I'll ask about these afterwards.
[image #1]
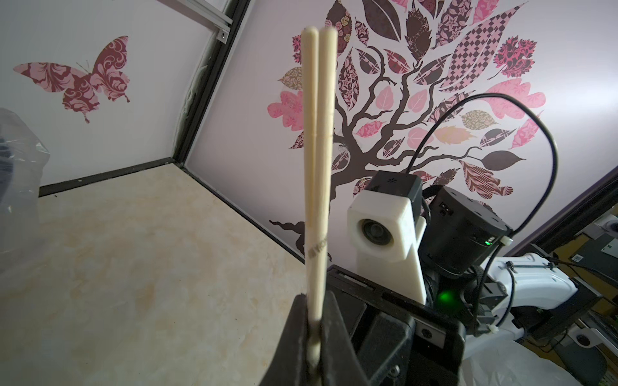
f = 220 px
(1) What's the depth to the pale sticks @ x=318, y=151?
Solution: 6.4 centimeters, roughly.
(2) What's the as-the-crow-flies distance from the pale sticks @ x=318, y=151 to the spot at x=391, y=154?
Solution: ~64.0 centimeters
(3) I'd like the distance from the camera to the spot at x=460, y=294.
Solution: I'd estimate 21.7 centimeters.
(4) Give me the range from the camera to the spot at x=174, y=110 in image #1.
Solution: Maybe 65.5 centimeters.
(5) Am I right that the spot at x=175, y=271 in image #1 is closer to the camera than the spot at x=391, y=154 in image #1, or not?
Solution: yes
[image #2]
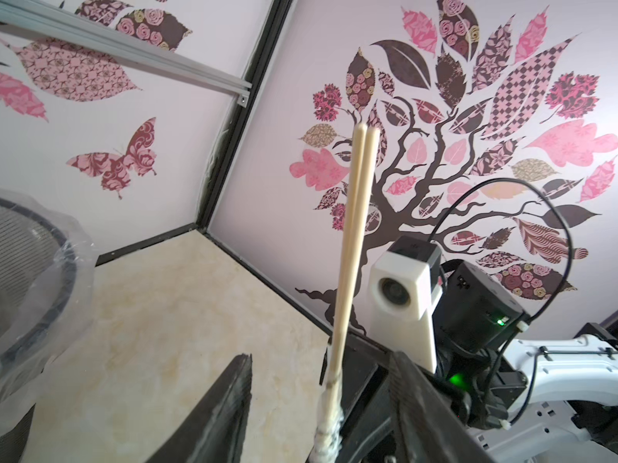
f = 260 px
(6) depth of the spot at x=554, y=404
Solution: Maybe 36.2 centimeters.
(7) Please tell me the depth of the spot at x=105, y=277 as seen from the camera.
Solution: It's 56.2 centimeters away.
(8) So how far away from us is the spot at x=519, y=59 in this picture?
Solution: About 52.1 centimeters from the camera.
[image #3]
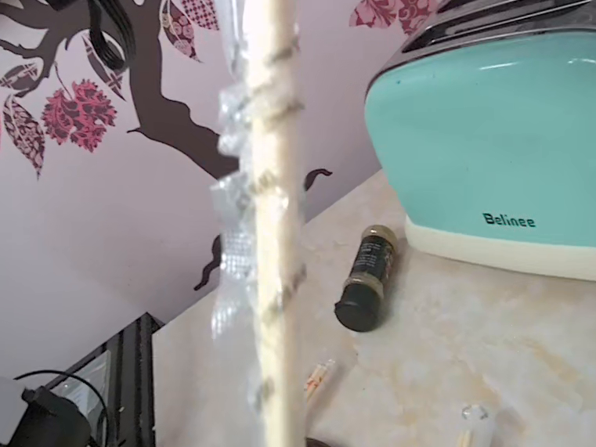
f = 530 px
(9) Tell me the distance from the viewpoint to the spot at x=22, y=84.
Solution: About 61.9 centimeters.
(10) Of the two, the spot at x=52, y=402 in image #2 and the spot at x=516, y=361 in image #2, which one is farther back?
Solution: That's the spot at x=52, y=402 in image #2.
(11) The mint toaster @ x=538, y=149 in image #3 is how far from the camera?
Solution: Approximately 37.1 centimeters.
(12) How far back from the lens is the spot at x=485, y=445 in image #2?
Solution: The spot at x=485, y=445 in image #2 sits about 39.4 centimeters away.
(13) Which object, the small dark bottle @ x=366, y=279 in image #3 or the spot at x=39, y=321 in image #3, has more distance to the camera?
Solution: The spot at x=39, y=321 in image #3 is more distant.
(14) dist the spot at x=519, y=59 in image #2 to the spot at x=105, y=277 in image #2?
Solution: approx 97.6 centimeters
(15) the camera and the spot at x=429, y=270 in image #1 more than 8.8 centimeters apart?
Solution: yes
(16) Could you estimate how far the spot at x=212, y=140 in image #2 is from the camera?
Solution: 75.3 centimeters or so.
